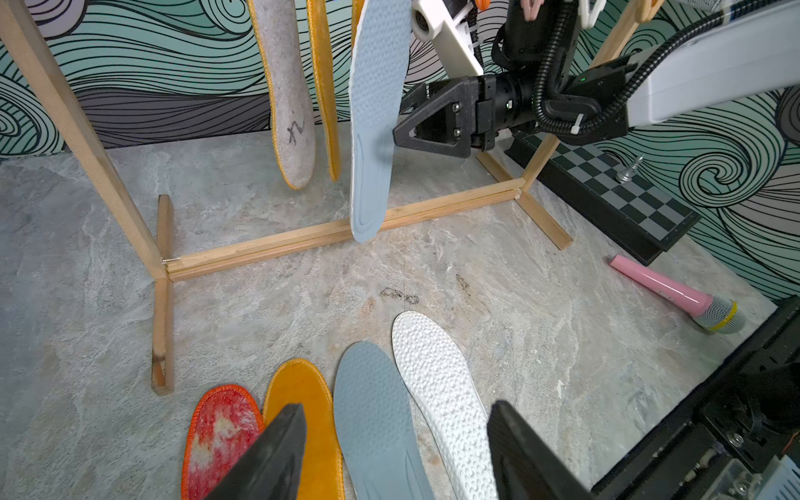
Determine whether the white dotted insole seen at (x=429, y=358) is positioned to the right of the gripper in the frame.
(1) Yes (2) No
(1)
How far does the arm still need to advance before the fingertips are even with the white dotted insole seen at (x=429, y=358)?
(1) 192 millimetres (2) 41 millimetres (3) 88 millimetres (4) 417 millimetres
(1)
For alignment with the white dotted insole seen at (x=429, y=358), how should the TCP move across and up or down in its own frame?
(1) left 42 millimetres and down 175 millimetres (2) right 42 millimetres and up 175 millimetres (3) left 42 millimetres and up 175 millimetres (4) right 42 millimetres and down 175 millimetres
(4)
